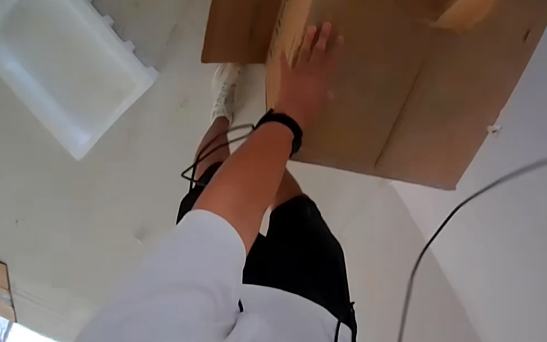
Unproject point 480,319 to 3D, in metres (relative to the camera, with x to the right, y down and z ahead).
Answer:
(0.571, 0.408, 0.772)

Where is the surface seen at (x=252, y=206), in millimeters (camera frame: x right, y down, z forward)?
(-23, 39, 376)

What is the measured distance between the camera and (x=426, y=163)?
74.8cm

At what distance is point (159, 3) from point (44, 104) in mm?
537

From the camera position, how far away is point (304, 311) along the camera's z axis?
0.510m

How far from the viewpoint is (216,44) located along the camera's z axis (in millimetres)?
1029

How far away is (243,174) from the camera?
1.267ft

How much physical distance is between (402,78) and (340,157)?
0.690ft

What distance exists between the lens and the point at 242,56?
111.1 centimetres

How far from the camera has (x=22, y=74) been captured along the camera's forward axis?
99.7 centimetres

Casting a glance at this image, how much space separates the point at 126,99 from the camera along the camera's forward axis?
1159mm

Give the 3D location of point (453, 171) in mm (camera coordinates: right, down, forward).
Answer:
(435, -6, 764)

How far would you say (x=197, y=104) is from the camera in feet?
4.018

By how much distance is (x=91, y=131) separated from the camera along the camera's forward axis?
1164 millimetres
